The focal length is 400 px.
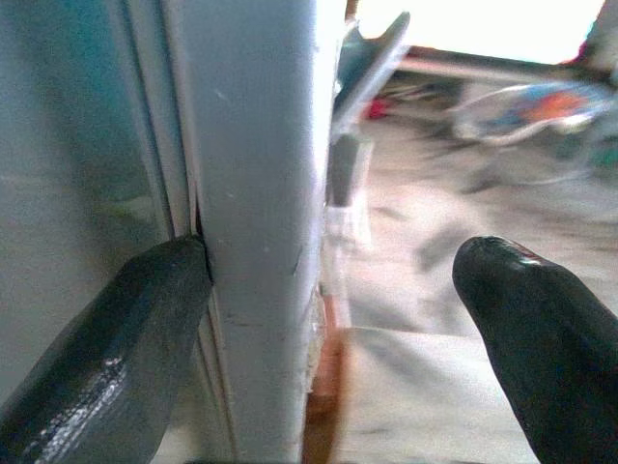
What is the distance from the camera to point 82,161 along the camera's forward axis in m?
0.09

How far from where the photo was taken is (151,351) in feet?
0.21

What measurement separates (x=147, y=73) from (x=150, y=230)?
0.152 ft

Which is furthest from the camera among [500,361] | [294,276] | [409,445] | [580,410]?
[409,445]

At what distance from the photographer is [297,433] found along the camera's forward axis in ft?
0.62

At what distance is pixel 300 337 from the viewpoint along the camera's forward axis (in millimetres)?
129

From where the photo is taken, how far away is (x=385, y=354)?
99.2 cm

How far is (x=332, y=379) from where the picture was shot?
0.86 metres

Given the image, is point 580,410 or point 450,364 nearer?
point 580,410

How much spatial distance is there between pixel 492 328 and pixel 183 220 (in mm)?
78

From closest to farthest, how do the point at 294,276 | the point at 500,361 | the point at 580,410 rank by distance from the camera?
the point at 580,410 < the point at 500,361 < the point at 294,276

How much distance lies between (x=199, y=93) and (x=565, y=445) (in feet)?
0.29

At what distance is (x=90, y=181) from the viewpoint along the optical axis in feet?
0.31

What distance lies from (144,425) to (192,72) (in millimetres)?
61

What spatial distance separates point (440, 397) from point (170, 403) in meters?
0.97

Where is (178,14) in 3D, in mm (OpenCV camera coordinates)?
(-22, -36, 65)

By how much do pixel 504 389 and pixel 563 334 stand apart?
2.5 centimetres

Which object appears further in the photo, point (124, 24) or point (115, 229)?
point (115, 229)

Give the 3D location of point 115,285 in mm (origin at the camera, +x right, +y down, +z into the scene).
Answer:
(-34, 9, 68)

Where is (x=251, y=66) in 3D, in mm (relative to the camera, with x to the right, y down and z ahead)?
(-10, -29, 69)

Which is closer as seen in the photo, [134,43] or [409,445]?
[134,43]

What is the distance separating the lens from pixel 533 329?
0.237ft

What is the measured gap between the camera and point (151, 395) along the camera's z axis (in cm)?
6.6
